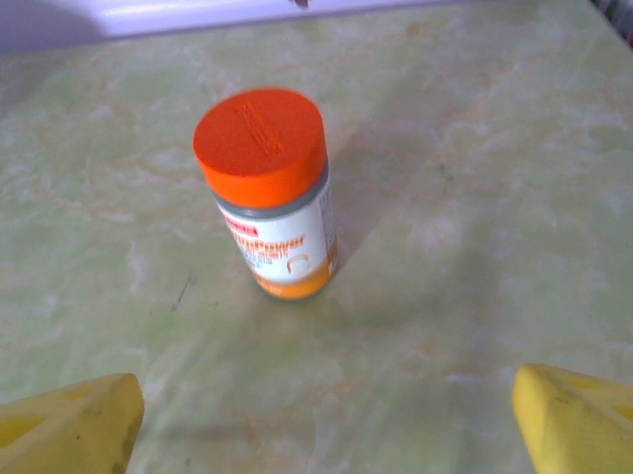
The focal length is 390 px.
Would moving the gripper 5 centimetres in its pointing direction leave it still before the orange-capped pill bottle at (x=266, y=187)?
yes
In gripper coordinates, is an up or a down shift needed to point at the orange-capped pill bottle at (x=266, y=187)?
up
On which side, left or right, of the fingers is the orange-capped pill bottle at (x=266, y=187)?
left
